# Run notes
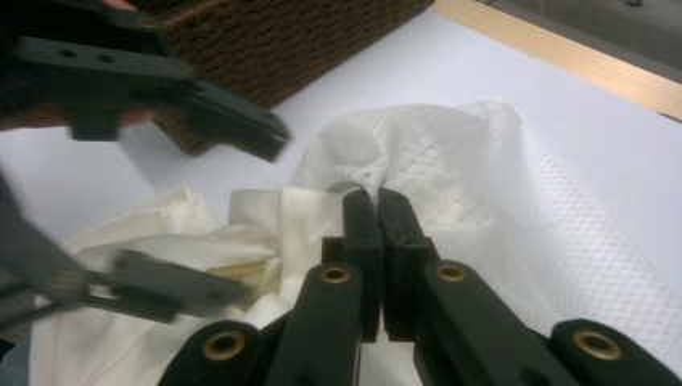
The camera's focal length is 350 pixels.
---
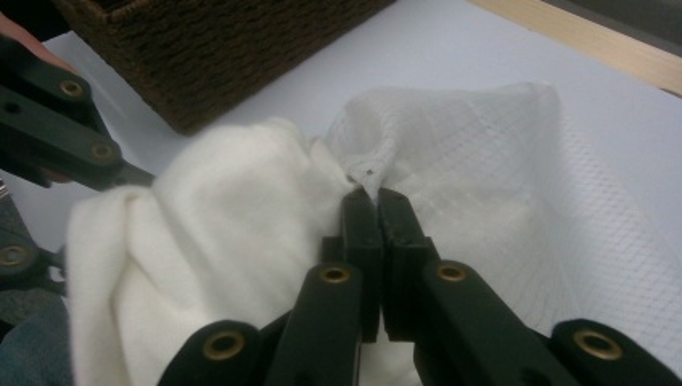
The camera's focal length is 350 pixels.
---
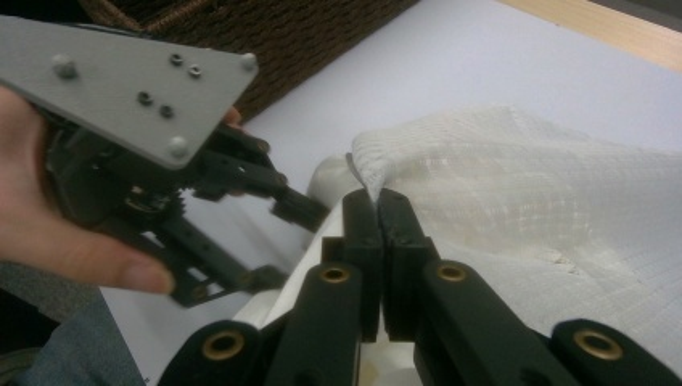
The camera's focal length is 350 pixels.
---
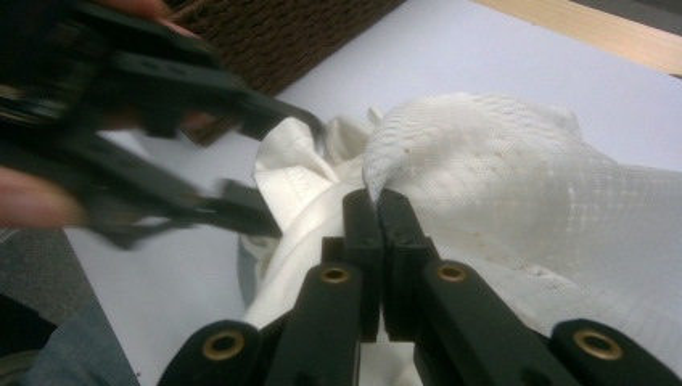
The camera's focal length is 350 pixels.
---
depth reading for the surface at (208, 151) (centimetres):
33.8
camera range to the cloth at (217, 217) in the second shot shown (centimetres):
10.4
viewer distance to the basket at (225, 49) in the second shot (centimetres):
28.8
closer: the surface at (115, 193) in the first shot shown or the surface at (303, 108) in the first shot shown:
surface at (115, 193) in the first shot shown
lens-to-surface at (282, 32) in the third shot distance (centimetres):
30.4
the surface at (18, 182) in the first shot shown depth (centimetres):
31.5
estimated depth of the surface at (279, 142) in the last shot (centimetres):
16.2
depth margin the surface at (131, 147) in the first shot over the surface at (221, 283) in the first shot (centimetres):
22.2
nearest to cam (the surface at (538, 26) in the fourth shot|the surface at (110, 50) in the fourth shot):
surface at (110, 50) in the fourth shot
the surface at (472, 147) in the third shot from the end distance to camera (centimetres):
20.0
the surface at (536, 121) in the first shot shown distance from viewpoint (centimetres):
32.7
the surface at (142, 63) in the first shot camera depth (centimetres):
13.0
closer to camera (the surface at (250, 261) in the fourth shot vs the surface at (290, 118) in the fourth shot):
surface at (290, 118) in the fourth shot
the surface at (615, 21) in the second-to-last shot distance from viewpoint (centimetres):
35.2
